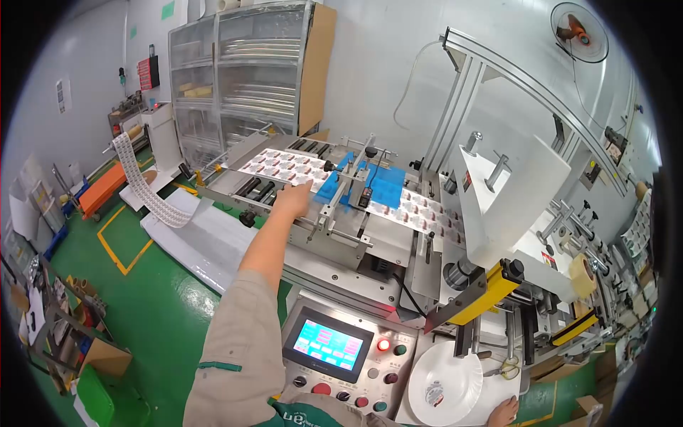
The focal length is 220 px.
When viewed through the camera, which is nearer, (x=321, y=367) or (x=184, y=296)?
(x=321, y=367)

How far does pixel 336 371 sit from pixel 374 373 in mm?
98

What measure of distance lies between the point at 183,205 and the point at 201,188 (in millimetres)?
1468

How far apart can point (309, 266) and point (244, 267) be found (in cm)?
23.4

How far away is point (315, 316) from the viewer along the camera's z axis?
1.739ft

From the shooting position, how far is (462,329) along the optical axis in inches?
15.90

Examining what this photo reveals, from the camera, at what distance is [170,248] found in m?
1.414

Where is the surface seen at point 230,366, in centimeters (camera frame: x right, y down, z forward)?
(-9.6, 13.5, 15.5)

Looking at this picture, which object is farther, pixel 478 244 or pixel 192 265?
pixel 192 265

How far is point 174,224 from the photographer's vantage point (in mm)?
1503

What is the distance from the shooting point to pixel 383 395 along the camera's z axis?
1.364 feet

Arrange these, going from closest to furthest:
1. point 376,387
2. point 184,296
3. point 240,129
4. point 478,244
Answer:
point 478,244 < point 376,387 < point 184,296 < point 240,129

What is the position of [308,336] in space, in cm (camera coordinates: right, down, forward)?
(-6.2, 28.8, 49.5)

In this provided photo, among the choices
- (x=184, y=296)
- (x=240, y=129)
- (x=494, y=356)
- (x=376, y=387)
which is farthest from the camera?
(x=240, y=129)

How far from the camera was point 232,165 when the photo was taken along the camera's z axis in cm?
68.2

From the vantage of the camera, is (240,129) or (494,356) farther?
(240,129)

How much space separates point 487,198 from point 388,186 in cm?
32.6

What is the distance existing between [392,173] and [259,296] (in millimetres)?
622

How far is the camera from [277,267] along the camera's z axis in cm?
35.3

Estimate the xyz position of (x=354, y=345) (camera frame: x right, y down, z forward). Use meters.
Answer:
(0.052, 0.314, 0.493)

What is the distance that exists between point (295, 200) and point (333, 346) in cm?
36.8

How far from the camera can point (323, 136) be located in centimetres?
160.5

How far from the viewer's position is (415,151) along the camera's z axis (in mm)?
1906
